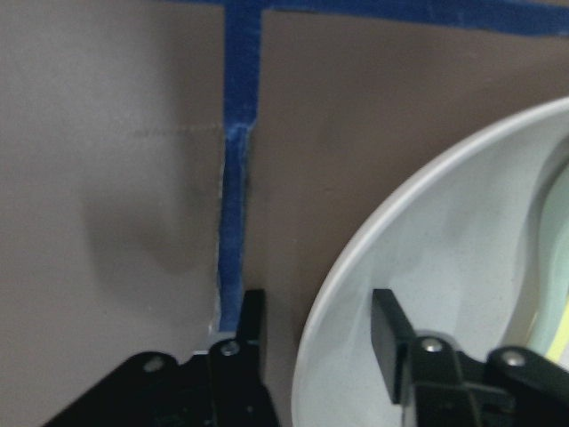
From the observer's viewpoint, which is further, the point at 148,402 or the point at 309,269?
the point at 309,269

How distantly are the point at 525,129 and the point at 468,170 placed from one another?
2.1 centimetres

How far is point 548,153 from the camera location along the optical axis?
0.459ft

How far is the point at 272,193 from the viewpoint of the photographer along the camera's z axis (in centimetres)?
14.0

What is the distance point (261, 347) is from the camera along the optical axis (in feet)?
0.39

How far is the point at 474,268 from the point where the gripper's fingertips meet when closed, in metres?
0.06

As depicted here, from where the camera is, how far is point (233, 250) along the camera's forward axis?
0.15 metres

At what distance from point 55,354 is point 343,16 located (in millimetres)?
150

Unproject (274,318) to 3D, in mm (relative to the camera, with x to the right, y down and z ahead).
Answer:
(-7, 42, 163)

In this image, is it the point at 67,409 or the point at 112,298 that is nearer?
the point at 67,409

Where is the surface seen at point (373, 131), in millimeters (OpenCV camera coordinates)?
(27, -27, 138)

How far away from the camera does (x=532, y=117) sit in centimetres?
13.4

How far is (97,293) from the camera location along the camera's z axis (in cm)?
14.2

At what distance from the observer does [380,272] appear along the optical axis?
0.15m

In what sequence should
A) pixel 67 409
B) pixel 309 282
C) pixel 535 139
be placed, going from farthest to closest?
pixel 309 282 → pixel 535 139 → pixel 67 409

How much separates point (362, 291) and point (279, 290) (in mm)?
31

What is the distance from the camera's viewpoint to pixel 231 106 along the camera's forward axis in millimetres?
125

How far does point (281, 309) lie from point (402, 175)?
68mm

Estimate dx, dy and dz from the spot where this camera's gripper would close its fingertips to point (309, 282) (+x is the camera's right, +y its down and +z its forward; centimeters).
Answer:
(-0.5, -1.2, 0.0)

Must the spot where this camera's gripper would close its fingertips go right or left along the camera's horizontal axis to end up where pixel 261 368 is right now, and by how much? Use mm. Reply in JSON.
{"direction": "left", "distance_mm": 20}

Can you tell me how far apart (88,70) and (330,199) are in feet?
0.27

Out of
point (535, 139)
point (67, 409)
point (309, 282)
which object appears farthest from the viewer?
point (309, 282)

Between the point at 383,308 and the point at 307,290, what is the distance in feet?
0.11

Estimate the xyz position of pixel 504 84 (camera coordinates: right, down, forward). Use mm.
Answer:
(72, -44, 141)

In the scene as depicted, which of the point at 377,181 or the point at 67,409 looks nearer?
the point at 67,409

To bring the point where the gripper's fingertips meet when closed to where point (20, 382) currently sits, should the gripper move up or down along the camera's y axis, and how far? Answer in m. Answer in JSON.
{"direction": "down", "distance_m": 0.024}

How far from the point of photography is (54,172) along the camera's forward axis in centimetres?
12.2
